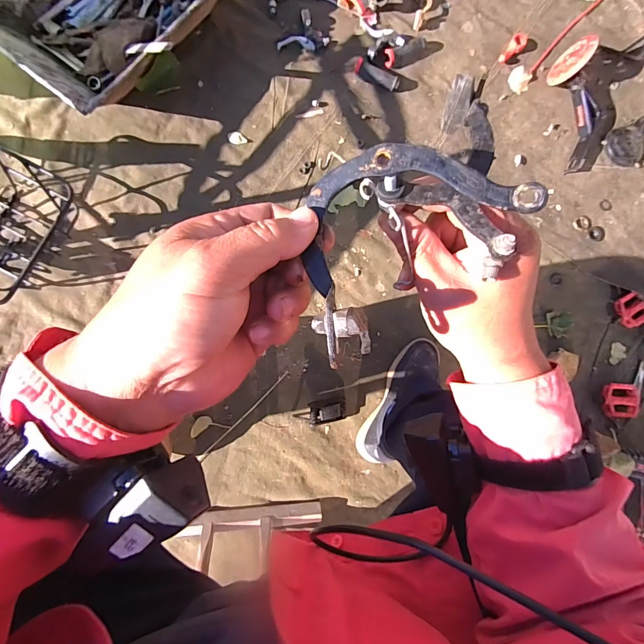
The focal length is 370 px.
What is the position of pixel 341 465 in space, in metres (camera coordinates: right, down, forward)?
(0.041, 0.297, 0.773)

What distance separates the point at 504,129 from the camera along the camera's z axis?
87.7cm

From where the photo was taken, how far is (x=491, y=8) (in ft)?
2.934

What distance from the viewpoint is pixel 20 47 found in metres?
0.674

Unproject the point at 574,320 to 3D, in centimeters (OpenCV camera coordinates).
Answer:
(58.0, -0.4, 86.1)

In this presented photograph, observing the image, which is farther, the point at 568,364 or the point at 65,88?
the point at 568,364

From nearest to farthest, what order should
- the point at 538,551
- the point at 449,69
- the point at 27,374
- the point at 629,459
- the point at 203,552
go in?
the point at 27,374, the point at 538,551, the point at 203,552, the point at 629,459, the point at 449,69

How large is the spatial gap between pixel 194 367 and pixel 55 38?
0.920 metres

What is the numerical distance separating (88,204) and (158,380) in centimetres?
73.3

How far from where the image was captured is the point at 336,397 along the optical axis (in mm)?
776

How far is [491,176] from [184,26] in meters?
0.741

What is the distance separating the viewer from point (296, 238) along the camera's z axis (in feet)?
0.608

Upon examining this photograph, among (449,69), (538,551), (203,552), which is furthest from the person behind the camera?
(449,69)

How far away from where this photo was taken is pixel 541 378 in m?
0.229

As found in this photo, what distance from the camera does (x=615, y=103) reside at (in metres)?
0.925

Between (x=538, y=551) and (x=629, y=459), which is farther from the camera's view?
(x=629, y=459)

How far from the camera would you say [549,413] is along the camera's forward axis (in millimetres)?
226

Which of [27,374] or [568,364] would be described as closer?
[27,374]

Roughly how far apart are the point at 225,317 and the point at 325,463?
0.663 m

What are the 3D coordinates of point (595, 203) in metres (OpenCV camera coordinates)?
(0.638, -0.277, 0.872)

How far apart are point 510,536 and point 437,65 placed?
98.1cm

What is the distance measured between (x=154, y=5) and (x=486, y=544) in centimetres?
103.1

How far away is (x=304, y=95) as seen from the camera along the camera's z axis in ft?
2.700
